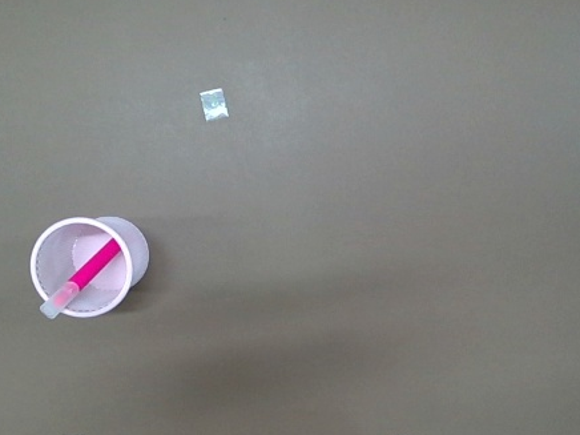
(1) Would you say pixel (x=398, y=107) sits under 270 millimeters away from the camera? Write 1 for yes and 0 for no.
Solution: 0
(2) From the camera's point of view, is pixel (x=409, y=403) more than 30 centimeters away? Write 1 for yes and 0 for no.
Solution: 1
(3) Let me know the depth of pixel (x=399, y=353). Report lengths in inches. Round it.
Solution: 23 inches
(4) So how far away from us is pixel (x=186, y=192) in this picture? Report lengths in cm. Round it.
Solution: 55 centimeters
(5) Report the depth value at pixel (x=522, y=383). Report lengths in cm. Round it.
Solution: 59 centimeters
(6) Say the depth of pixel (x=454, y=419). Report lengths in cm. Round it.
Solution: 59 centimeters
